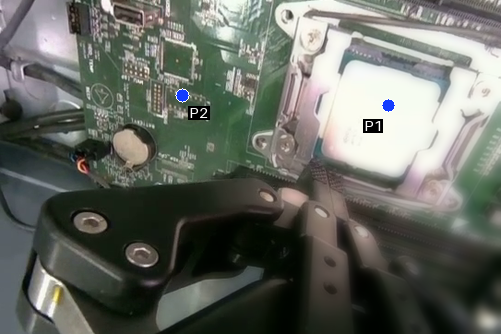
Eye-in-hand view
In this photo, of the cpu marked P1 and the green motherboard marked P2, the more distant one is the green motherboard.
